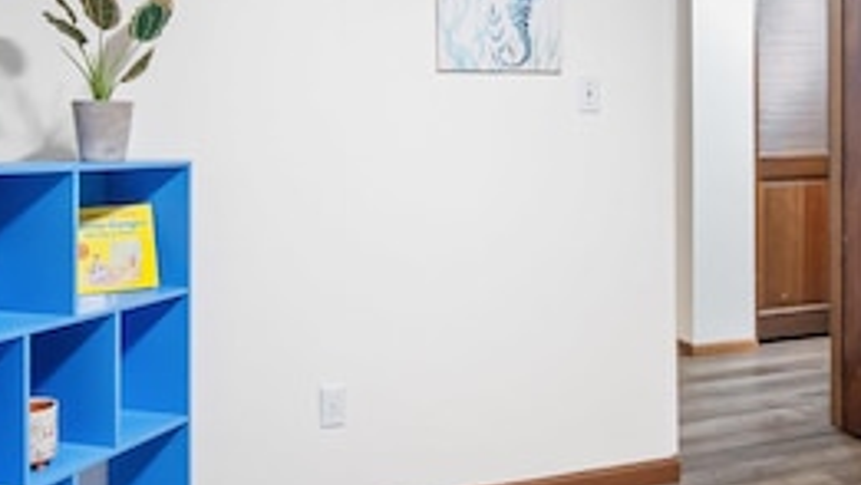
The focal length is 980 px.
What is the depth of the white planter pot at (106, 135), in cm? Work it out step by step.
Endpoints: (102, 100), (102, 163)
True size ≈ 14.5 cm
Size in the image = 163 - 100 = 63 px
Depth = focal length × true size / size in the image = 980 × 14.5 / 63 = 225.6 cm
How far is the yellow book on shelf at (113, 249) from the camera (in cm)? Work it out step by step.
Endpoints: (118, 204), (118, 294)
True size ≈ 21.2 cm
Size in the image = 294 - 204 = 90 px
Depth = focal length × true size / size in the image = 980 × 21.2 / 90 = 230.8 cm
